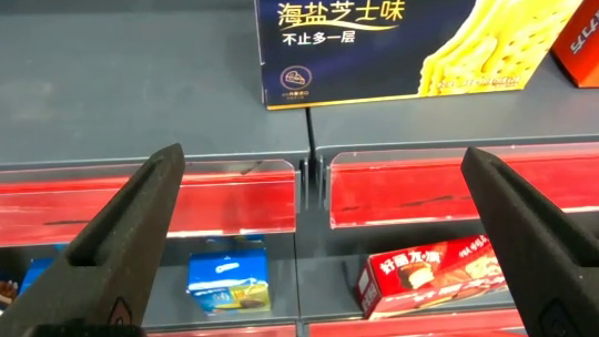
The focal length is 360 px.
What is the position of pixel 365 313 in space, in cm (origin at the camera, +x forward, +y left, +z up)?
(49.8, -9.2, -20.2)

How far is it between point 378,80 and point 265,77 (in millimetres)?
63

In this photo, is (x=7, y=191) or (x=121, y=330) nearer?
(x=121, y=330)

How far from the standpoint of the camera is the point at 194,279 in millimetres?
434

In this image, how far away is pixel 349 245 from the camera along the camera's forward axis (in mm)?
540

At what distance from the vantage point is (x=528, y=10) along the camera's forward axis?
0.566ft

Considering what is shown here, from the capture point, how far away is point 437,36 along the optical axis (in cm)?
18.0

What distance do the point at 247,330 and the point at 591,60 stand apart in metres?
0.486

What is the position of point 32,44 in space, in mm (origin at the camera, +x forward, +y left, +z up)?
(249, 187, 87)

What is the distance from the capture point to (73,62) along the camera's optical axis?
9.38 inches

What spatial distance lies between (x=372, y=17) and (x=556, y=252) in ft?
0.420

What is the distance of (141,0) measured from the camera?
0.279 m

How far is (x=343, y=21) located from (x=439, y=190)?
0.103 meters

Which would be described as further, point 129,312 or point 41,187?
point 41,187

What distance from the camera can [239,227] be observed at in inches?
8.08

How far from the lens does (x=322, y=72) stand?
0.627 ft

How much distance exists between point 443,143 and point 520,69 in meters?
0.065

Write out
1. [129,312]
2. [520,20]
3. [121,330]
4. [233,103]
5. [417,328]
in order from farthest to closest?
[417,328], [233,103], [520,20], [129,312], [121,330]

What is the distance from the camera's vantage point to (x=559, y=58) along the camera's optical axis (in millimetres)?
226

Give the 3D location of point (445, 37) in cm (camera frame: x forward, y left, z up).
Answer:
(18.1, -7.4, 6.7)

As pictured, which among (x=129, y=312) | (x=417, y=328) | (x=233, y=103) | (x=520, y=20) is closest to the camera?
(x=129, y=312)

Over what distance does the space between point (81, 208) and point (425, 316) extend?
0.464m

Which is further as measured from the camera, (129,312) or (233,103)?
(233,103)
